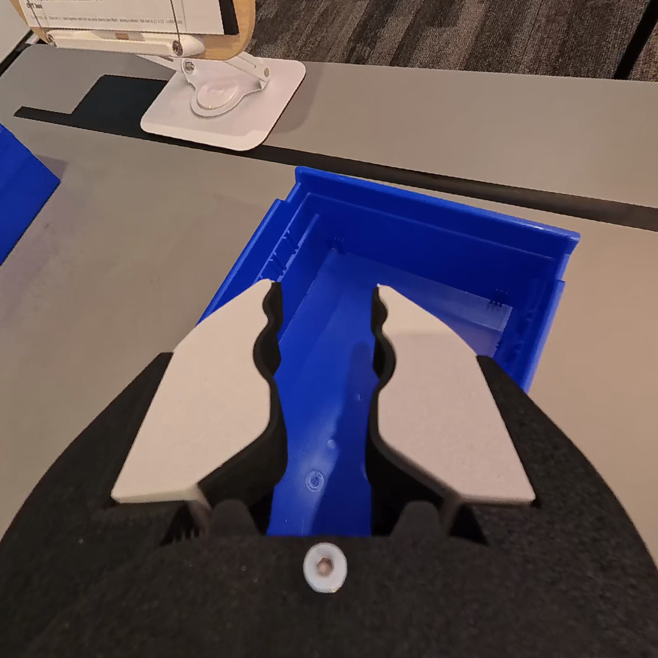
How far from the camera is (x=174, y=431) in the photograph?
0.072m

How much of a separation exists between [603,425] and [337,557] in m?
0.304

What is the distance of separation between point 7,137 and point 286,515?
1.868ft

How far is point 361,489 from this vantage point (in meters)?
0.294

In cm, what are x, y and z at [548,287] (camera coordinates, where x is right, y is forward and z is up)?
(14.0, 23.0, 2.7)

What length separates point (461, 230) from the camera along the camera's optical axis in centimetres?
26.2

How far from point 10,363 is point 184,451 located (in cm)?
50.5

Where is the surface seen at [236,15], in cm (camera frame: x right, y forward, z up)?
(-8.1, 30.4, 27.4)

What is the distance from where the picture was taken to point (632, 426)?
26.9cm

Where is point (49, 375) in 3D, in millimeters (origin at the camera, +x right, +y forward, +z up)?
(-318, 411, -51)

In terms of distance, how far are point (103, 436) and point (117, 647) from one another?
38 mm

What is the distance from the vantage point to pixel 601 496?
0.063m

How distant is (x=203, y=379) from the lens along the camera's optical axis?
84 millimetres

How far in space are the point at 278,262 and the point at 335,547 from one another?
10.84 inches

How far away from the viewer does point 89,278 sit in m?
0.449

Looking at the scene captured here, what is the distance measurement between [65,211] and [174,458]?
59.0cm

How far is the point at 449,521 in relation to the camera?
0.065 m

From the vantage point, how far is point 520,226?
23.3 cm
